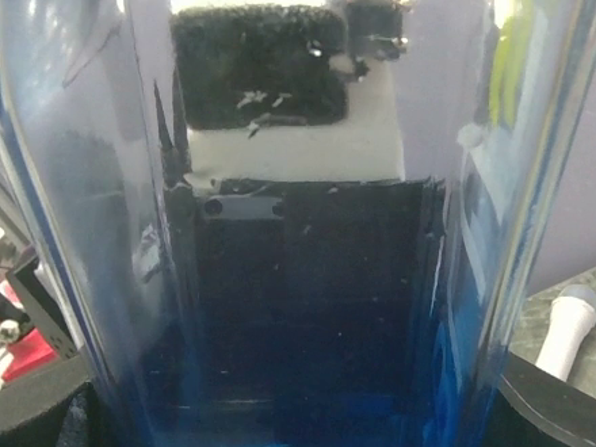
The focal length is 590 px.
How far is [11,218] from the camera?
28.52 inches

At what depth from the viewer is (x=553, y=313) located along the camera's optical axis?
0.627 meters

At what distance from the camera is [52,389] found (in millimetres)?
90

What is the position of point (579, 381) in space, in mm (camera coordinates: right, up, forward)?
(291, -163, 585)

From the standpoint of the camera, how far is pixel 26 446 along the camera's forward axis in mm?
71

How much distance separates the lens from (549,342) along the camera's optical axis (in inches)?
23.91

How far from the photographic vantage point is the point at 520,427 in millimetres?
75

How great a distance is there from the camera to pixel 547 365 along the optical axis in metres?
0.589

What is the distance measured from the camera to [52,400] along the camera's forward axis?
85 mm

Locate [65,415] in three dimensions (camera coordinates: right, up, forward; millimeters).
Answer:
(-32, -26, 82)

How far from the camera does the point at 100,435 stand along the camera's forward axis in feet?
0.303

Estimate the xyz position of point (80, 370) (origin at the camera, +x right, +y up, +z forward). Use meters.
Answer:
(-0.036, -0.024, 0.098)
